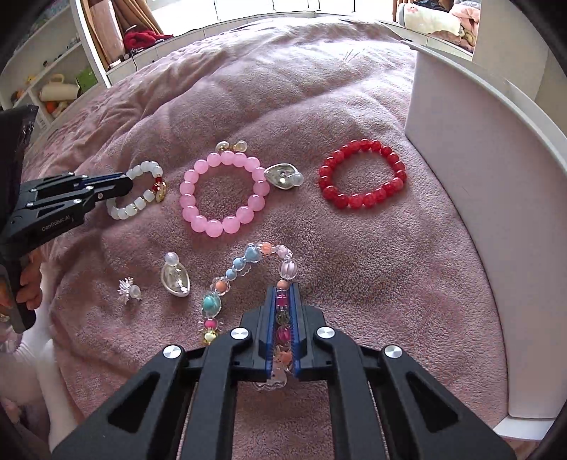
I'd like the distance from the camera to the spiky earring. Measure in centimeters. Answer in a sentence. Answer "can't see it" if you can't see it.
It's about 12.8cm away.
